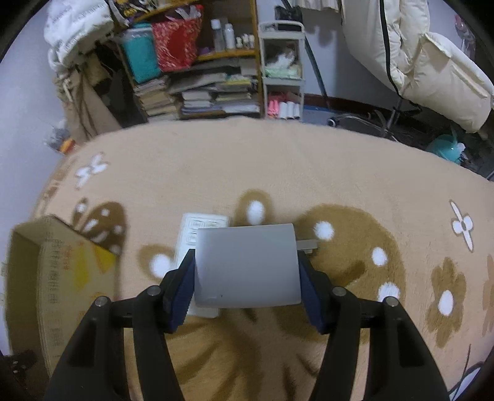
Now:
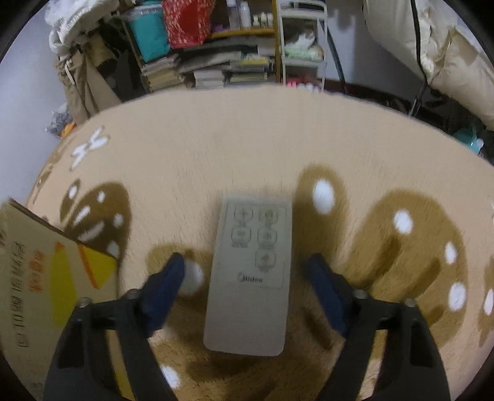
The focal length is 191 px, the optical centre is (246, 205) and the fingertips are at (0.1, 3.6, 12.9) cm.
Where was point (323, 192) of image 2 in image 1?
[256, 209]
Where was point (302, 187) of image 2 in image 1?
[241, 206]
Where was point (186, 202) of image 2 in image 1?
[169, 216]
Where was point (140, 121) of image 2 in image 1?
[133, 151]
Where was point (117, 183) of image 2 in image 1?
[117, 203]
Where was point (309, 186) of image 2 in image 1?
[245, 205]
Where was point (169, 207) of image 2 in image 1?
[156, 220]
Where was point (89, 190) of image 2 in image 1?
[95, 207]
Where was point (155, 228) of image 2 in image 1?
[144, 234]
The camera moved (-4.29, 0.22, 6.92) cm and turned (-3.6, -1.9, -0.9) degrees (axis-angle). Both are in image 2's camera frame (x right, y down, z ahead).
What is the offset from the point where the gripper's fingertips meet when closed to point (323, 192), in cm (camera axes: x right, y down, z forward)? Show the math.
Match in image 1: (256, 209)
Lens distortion: small
Without the rotation = (256, 209) rotated by (3.6, 1.9, 0.9) degrees = (262, 197)
Parallax in x = 262 - 323 = -61 px
Pixels from centre = 262 - 246 = 16 px
Depth = (focal length * move right - pixels from centre * move ahead) / parallax = (191 * (-4.29) - 16 * 6.92) / (-61) = (-819.39 - 110.72) / (-61) = -930.11 / (-61) = 15.2 cm
Right of the camera ≈ 6.5 cm
Down from the camera ≈ -1.1 cm
From the fingertips = (right, down, depth) - fingertips = (6.5, -1.1, 15.2) - (0.1, 3.6, 12.9) = (6.4, -4.7, 2.3) cm
Between the fingers? no
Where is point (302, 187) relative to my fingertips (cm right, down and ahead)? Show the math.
Match in image 1: (241, 206)
Lens distortion: small
Without the rotation = (241, 206) rotated by (3.6, 1.9, 0.9) degrees = (247, 194)
Parallax in x = 247 - 302 = -55 px
Pixels from centre = 247 - 246 = 1 px
Depth = (focal length * move right - pixels from centre * move ahead) / parallax = (191 * (-4.29) - 1 * 6.92) / (-55) = (-819.39 - 6.92) / (-55) = -826.31 / (-55) = 15.0 cm
Right of the camera ≈ 4.6 cm
Down from the camera ≈ -1.4 cm
From the fingertips = (right, down, depth) - fingertips = (4.6, -1.4, 15.0) - (0.1, 3.6, 12.9) = (4.5, -5.0, 2.1) cm
Between the fingers? no
